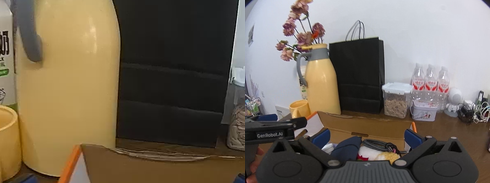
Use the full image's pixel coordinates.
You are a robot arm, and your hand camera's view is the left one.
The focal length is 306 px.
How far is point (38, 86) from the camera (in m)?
0.347
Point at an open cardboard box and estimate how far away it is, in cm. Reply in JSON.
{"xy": [204, 175], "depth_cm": 34.2}
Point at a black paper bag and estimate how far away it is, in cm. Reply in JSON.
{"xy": [171, 41], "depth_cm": 46.6}
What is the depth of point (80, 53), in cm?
34.3
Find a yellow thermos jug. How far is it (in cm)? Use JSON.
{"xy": [68, 73], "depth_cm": 34.6}
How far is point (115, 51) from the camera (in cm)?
38.4
